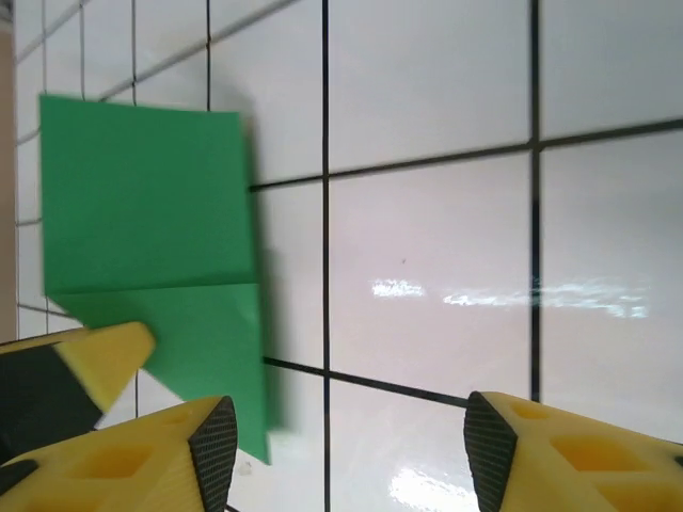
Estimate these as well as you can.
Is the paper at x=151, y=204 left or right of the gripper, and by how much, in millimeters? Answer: 103 to the left
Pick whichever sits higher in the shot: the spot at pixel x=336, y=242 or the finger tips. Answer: the spot at pixel x=336, y=242
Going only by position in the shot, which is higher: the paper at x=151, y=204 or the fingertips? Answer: the paper at x=151, y=204
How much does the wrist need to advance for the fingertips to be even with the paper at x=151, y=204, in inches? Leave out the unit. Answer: 5.7
